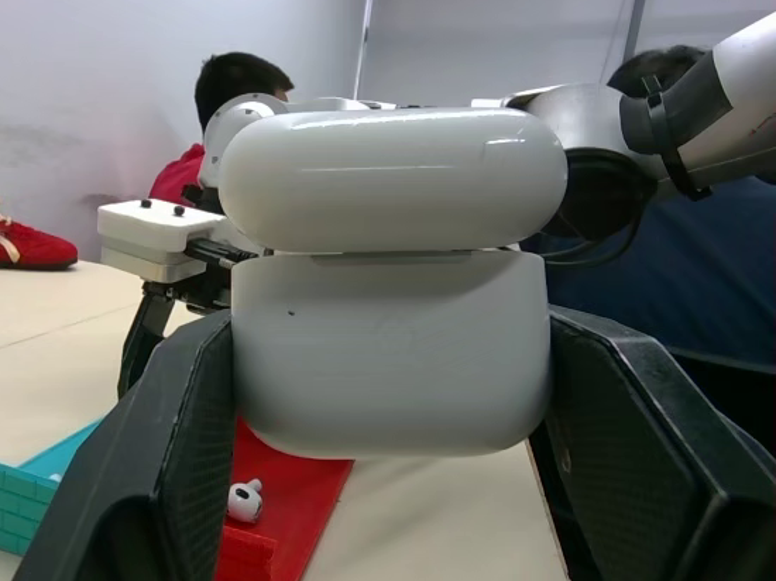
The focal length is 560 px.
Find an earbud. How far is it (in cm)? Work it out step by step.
Location: (244, 499)
Opposite edges: (244, 484), (244, 521)
Apparent span = 521 − 484 = 37 px
True span ≈ 1.5 cm
Distance from the camera = focal length × true span / apparent span = 560 × 1.5 / 37 = 22.7 cm
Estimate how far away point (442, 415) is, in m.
0.083
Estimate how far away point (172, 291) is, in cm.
28.2
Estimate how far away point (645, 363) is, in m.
0.070
